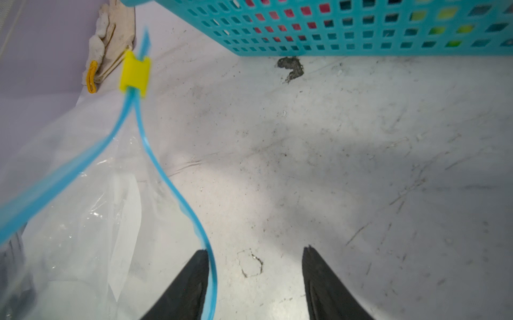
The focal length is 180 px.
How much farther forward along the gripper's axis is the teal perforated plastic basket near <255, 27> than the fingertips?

I'd say 10.3 cm.

